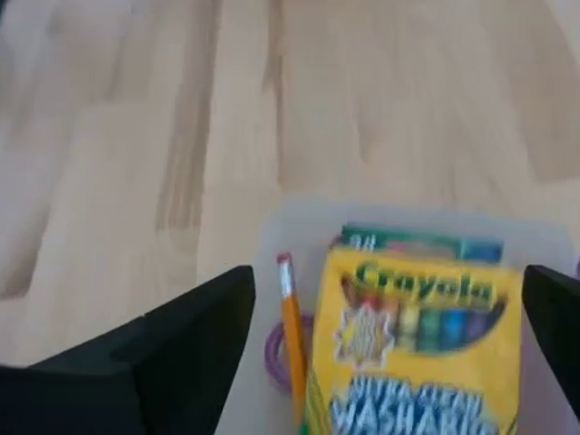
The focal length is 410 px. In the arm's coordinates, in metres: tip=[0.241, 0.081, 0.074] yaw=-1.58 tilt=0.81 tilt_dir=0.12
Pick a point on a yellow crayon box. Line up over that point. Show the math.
Yellow crayon box: pixel (417, 347)
Going straight down, the gripper lands at: (394, 313)
Error right in the image ≈ 0.007 m
Error up in the image ≈ -0.013 m
Image right, in the arm's axes = (cos(yaw), sin(yaw)) = (cos(-1.58), sin(-1.58)) = (-0.009, -1.000)
Image up, in the arm's axes = (-sin(yaw), cos(yaw)) = (1.000, -0.009)
Move = error right × image right + error up × image up = 0.007 × (-0.009, -1.000) + (-0.013) × (1.000, -0.009) = (-0.013, -0.007) m
Target = tip + move = (0.241, 0.081) + (-0.013, -0.007) = (0.228, 0.074) m
Length of the move = √((-0.013)² + (-0.007)²) = 0.015 m
Already lined up (within 0.02 m)? 0.015 < 0.02, so yes
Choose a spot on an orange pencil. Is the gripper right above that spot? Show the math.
Orange pencil: pixel (291, 329)
Going straight down, the gripper lands at: (394, 313)
Error right in the image ≈ -0.044 m
Error up in the image ≈ -0.002 m
Image right, in the arm's axes = (cos(yaw), sin(yaw)) = (cos(-1.58), sin(-1.58)) = (-0.009, -1.000)
Image up, in the arm's axes = (-sin(yaw), cos(yaw)) = (1.000, -0.009)
Move = error right × image right + error up × image up = -0.044 × (-0.009, -1.000) + (-0.002) × (1.000, -0.009) = (-0.002, 0.044) m
Target = tip + move = (0.241, 0.081) + (-0.002, 0.044) = (0.239, 0.125) m
Length of the move = √((-0.002)² + 0.044²) = 0.044 m
Lined up (within 0.02 m)? 0.044 ≥ 0.02, so no
